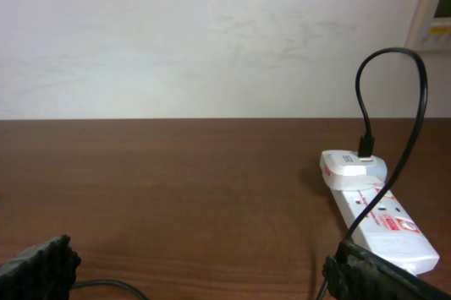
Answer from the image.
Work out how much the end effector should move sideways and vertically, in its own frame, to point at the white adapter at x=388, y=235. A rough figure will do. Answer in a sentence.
Go 0.19 meters right and 0.12 meters down.
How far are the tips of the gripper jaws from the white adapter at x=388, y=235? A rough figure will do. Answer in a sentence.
The white adapter at x=388, y=235 is 0.27 meters away.
